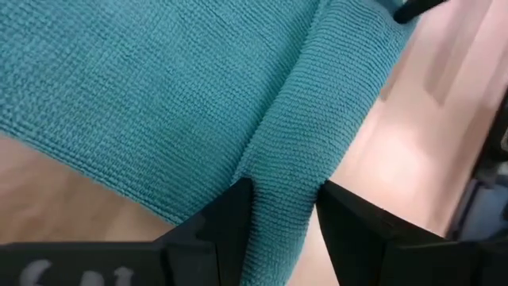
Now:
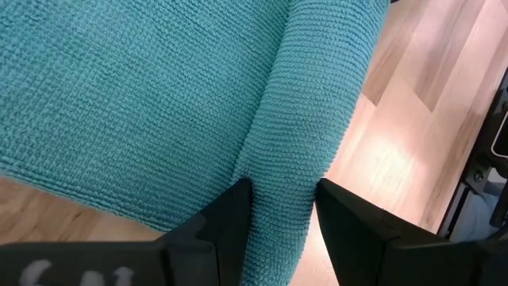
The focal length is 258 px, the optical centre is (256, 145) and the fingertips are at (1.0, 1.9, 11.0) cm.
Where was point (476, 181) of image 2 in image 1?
[487, 176]
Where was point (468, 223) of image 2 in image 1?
[479, 218]
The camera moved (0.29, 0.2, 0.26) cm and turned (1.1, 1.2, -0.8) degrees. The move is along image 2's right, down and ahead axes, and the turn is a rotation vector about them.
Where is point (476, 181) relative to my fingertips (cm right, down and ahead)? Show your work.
Match in image 1: (487, 176)
Lens distortion: small
Corrected for the turn = (487, 176) rotated by (-1.1, -1.2, 0.8) degrees = (478, 184)
Shift in y = 184 − 181 = 3 px, too small to triangulate
Estimated depth ≈ 19.0 cm
Right of the camera ≈ 16.5 cm
Down from the camera ≈ 2.7 cm
Offset = (right, down, depth) − fingertips = (16.5, 2.7, 19.0) − (1.0, 1.9, 11.0) = (15.5, 0.8, 8.0) cm
Between the fingers? no
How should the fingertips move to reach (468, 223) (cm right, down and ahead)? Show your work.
Match in image 1: (479, 218)
Lens distortion: small
Corrected for the turn = (479, 218) rotated by (-1.1, -1.2, 0.8) degrees = (470, 225)
Shift in x = 470 − 468 = 2 px, too small to triangulate
Estimated depth ≈ 18.6 cm
Right of the camera ≈ 15.6 cm
Down from the camera ≈ 5.7 cm
Offset = (right, down, depth) − fingertips = (15.6, 5.7, 18.6) − (1.0, 1.9, 11.0) = (14.6, 3.8, 7.6) cm
Between the fingers? no
